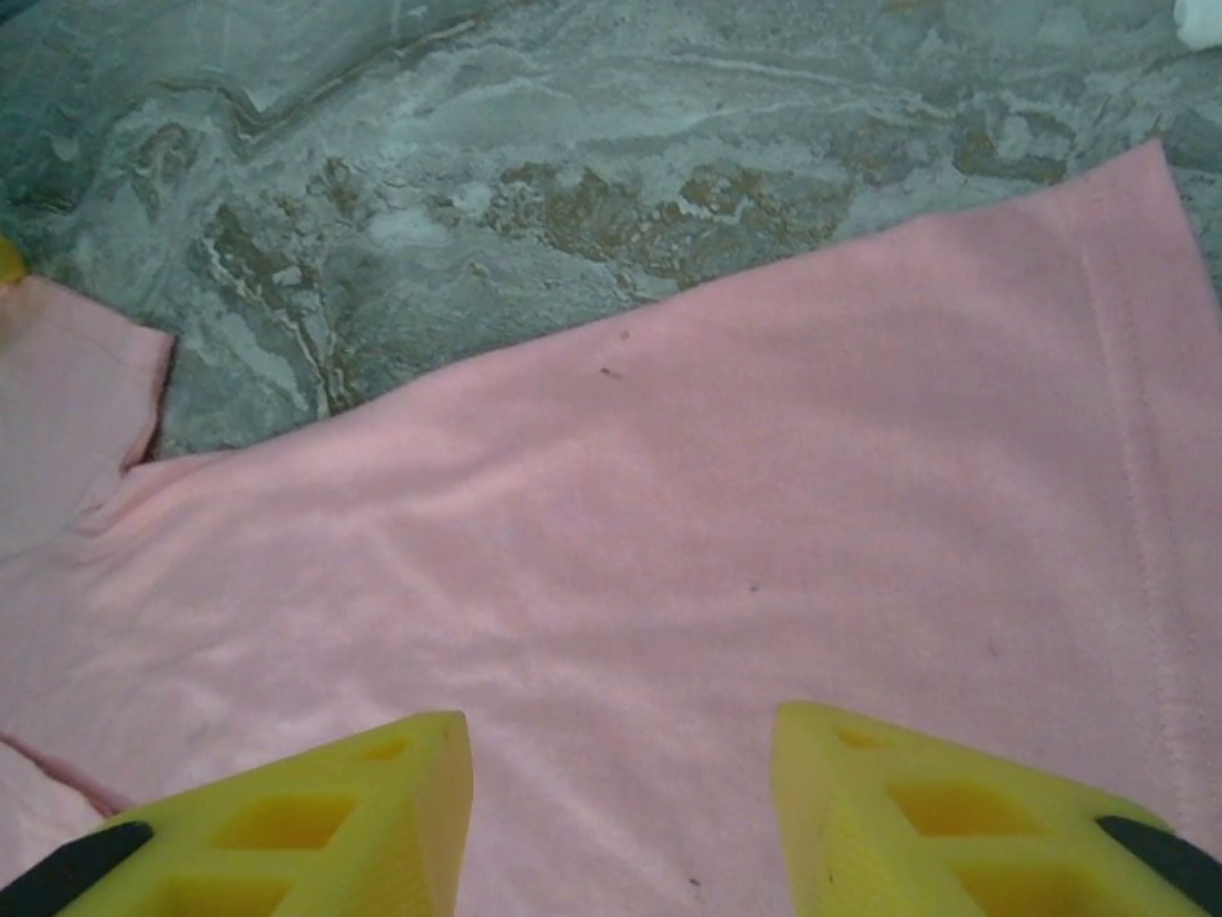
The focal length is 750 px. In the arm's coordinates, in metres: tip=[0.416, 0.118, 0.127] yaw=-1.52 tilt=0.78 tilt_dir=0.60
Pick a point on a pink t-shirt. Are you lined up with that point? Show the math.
Pink t-shirt: at (766, 535)
Where the gripper would land, going straight down: (817, 671)
Error right in the image ≈ -0.011 m
Error up in the image ≈ 0.036 m
Image right, in the arm's axes = (cos(yaw), sin(yaw)) = (cos(-1.52), sin(-1.52)) = (0.051, -0.999)
Image up, in the arm's axes = (-sin(yaw), cos(yaw)) = (0.999, 0.051)
Move = error right × image right + error up × image up = -0.011 × (0.051, -0.999) + 0.036 × (0.999, 0.051) = (0.035, 0.013) m
New position = tip + move = (0.416, 0.118) + (0.035, 0.013) = (0.451, 0.131) m
Length of the move = √(0.035² + 0.013²) = 0.037 m
Lined up (within 0.02 m)? 0.037 ≥ 0.02, so no
